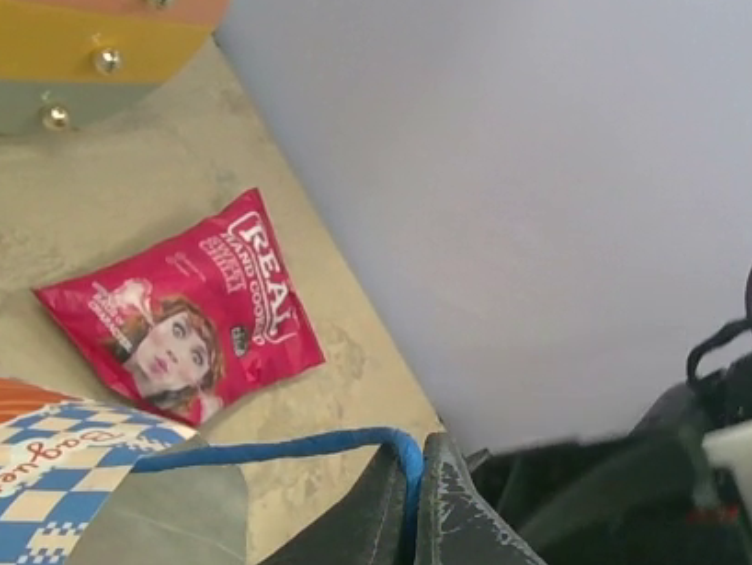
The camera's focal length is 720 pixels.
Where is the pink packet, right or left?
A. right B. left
B
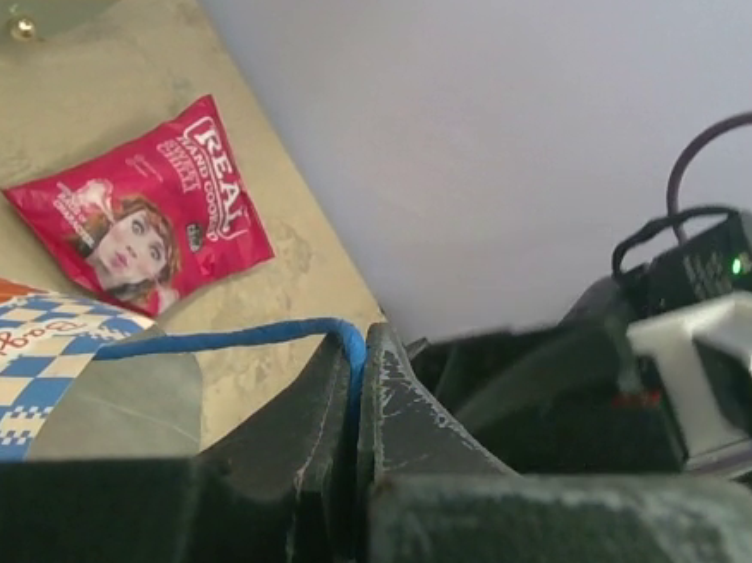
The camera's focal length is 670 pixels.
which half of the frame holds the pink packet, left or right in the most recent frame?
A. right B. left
B
